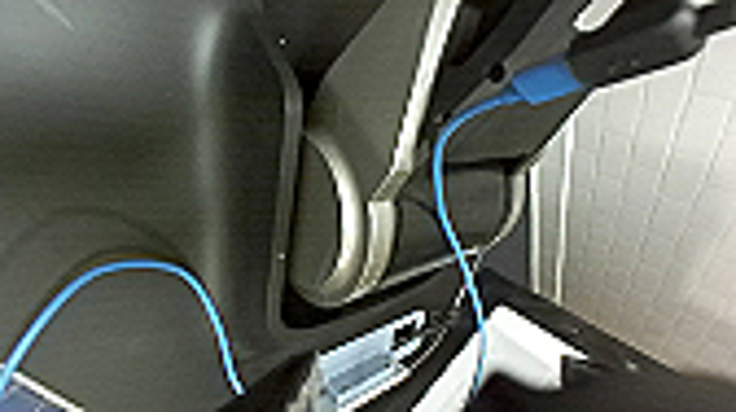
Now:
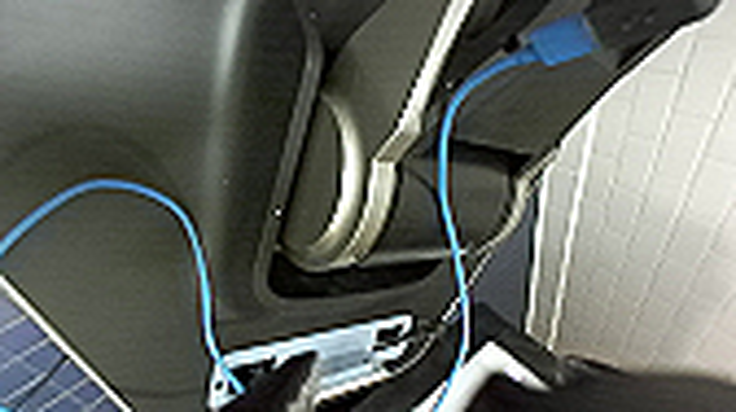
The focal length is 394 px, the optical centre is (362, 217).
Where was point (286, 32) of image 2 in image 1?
[260, 77]
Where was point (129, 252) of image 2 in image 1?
[141, 321]
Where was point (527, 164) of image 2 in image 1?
[522, 160]
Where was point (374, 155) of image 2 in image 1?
[370, 196]
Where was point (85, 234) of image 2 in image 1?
[95, 316]
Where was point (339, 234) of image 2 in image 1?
[349, 269]
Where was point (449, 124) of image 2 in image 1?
[439, 157]
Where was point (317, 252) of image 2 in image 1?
[327, 291]
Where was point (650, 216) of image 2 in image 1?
[641, 158]
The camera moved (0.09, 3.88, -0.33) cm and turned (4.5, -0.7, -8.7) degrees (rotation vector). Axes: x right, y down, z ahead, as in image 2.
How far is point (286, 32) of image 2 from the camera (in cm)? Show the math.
In image 1: (260, 77)
Lens distortion: small
Corrected for the turn = (260, 77) rotated by (-4.5, 0.7, 8.7) degrees = (287, 98)
Parallax in y = 98 − 32 = 66 px
Pixels from centre = 98 − 217 = -119 px
Depth = (focal length × move down − pixels from centre × move ahead) ÷ parallax = (394 × 3.88 − (-119) × (-0.33)) ÷ 66 = (1528.72 − 39.27) ÷ 66 = 1489.45 ÷ 66 = 22.6 cm
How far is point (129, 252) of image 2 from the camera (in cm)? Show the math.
In image 1: (141, 321)
Lens distortion: small
Corrected for the turn = (141, 321) rotated by (-4.5, 0.7, 8.7) degrees = (127, 319)
Parallax in y = 319 − 252 = 67 px
Pixels from centre = 319 − 217 = 102 px
Depth = (focal length × move down − pixels from centre × move ahead) ÷ parallax = (394 × 3.88 − 102 × (-0.33)) ÷ 67 = (1528.72 − (-33.66)) ÷ 67 = 1562.38 ÷ 67 = 23.3 cm
